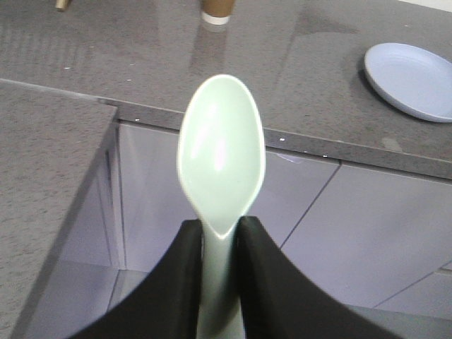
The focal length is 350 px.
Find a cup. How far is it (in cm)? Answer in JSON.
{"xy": [217, 10], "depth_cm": 72.4}
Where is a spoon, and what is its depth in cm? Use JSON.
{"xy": [222, 145], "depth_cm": 13.4}
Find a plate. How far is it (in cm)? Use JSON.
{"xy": [410, 77], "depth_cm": 72.0}
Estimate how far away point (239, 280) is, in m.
0.113
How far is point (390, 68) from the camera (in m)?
0.725
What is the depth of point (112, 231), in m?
0.861
